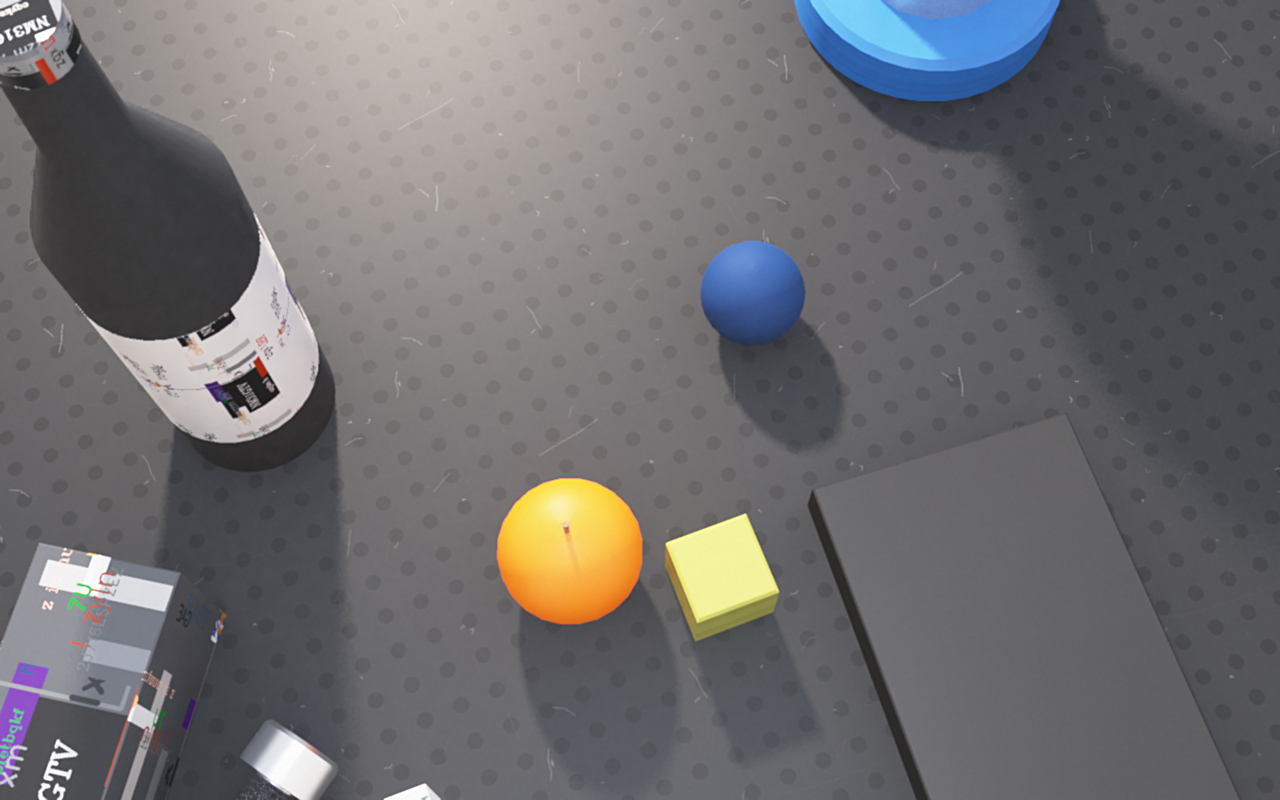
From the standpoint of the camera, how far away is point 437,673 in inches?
26.54

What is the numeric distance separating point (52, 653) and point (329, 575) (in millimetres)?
130

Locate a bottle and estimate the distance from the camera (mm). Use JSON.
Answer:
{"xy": [162, 253], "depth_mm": 530}

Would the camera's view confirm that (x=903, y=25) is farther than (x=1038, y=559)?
Yes

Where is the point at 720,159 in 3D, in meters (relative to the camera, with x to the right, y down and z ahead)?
(0.041, -0.124, 0.774)

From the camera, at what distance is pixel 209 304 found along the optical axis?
1.849ft

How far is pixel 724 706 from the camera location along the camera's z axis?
668 mm

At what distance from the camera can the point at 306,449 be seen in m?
0.714

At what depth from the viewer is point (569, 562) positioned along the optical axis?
634 mm

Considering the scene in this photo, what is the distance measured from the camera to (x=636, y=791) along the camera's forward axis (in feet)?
2.146

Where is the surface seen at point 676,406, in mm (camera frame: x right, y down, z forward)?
(18, 3, 722)

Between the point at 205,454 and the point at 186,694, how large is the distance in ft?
0.373

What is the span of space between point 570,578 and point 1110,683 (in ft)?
0.775

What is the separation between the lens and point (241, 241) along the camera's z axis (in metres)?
0.562

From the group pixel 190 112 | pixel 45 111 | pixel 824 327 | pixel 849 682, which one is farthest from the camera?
pixel 190 112

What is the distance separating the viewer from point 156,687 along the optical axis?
0.615 m

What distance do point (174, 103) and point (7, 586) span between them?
0.265m
